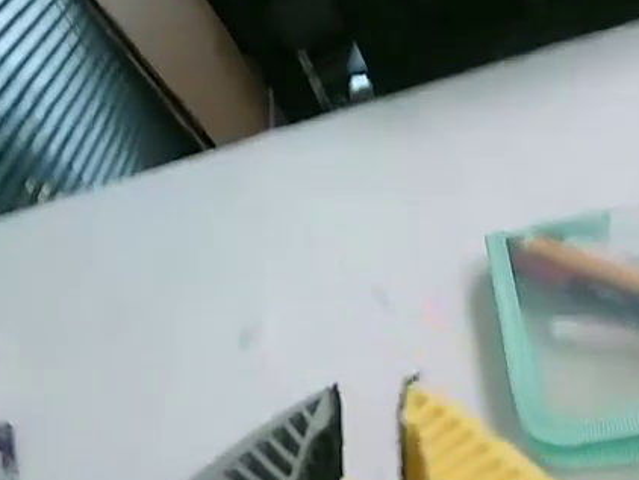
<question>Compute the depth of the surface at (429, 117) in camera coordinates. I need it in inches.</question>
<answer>The surface at (429, 117) sits about 18.6 inches away.</answer>
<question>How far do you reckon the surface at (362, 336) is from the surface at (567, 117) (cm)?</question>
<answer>Somewhere around 19.7 centimetres.</answer>
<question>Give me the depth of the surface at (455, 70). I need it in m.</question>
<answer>I'd estimate 0.671 metres.</answer>
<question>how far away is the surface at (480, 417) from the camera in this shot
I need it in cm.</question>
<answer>Maybe 28.4 centimetres.</answer>
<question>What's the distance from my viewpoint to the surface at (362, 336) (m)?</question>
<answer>Approximately 0.343 metres.</answer>
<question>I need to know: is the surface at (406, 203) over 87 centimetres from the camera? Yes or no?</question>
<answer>no</answer>
